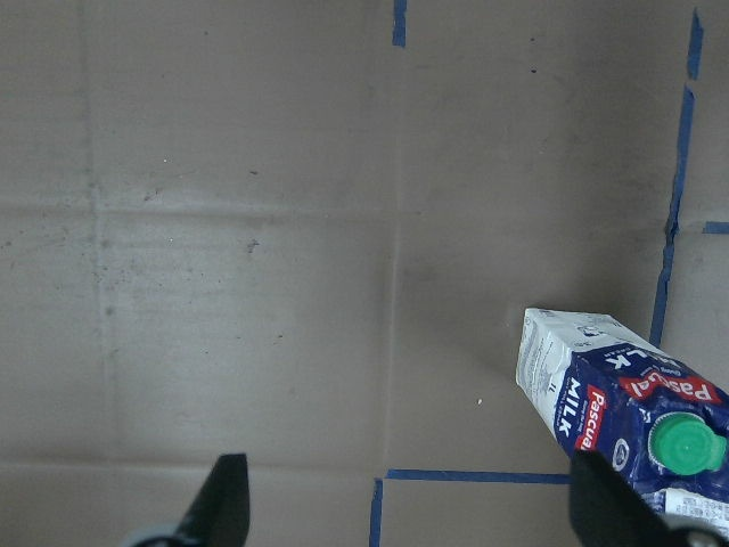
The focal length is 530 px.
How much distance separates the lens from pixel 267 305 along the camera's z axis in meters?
0.46

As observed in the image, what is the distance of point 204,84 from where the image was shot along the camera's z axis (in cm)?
42.4

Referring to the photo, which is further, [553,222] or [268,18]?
[553,222]

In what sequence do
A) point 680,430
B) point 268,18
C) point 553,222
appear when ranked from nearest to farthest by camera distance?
1. point 680,430
2. point 268,18
3. point 553,222

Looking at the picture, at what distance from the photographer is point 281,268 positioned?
452 mm

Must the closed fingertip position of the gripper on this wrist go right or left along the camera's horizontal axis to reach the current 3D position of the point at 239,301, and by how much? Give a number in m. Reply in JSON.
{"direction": "left", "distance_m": 0.121}

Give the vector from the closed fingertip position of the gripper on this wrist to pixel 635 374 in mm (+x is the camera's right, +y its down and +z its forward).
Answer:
(147, 2, 153)

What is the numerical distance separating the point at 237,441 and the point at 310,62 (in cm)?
33.4

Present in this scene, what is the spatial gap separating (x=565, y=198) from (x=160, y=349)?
37.1cm

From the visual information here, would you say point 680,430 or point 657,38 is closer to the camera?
point 680,430

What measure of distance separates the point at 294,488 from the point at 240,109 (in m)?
0.34

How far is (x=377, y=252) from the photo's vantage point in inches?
17.69

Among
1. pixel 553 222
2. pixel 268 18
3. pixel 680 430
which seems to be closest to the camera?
pixel 680 430

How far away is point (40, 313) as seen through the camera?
46.0 cm

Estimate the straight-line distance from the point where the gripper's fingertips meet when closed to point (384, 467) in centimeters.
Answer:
34.8

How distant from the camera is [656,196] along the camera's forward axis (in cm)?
44.1

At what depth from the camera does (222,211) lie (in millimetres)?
443

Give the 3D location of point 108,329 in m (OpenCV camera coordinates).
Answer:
(-0.225, 0.049, 0.462)

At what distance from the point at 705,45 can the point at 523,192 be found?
182mm

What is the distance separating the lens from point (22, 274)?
0.45 meters

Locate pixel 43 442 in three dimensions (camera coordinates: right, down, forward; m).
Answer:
(-0.296, 0.155, 0.483)

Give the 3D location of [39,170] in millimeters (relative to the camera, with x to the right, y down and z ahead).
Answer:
(-271, -85, 437)

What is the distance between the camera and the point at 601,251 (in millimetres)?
450

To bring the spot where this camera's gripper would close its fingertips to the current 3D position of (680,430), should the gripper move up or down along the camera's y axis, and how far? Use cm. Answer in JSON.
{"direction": "down", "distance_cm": 2.5}

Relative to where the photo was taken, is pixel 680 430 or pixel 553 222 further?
pixel 553 222

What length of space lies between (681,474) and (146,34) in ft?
1.54

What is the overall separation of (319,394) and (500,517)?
20.8cm
